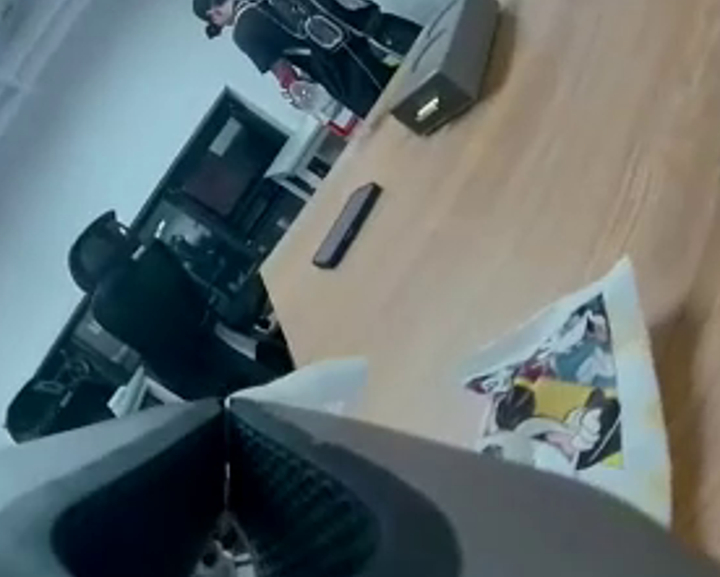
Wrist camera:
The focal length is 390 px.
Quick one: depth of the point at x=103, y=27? 1.98 m.
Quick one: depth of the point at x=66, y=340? 2.62 m.
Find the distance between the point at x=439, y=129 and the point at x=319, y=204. 0.38 m.
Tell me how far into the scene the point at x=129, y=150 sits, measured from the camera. 2.32 m.
